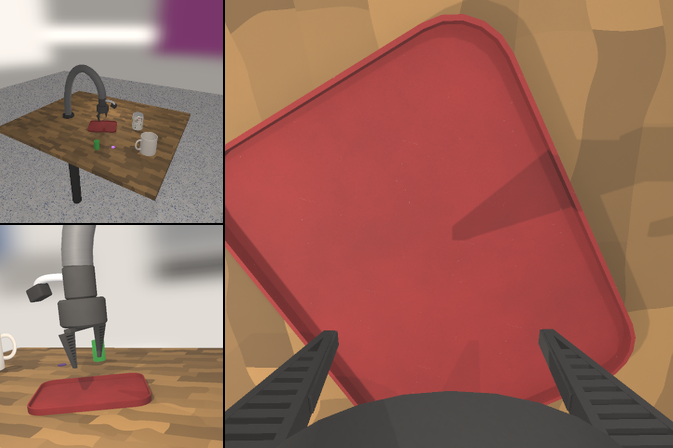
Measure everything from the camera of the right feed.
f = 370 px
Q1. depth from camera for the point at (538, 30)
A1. Close to 6.1 inches.

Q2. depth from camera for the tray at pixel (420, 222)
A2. Roughly 7.0 inches from the viewpoint.

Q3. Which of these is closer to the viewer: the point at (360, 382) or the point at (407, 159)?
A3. Pretty sure it's the point at (407, 159).

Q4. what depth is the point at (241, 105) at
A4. About 6.3 inches from the camera.

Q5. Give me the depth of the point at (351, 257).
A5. That's 7.1 inches.

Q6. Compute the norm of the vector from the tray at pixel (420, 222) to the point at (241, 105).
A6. approx 3.7 inches

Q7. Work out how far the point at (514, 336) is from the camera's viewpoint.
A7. Around 7.9 inches.

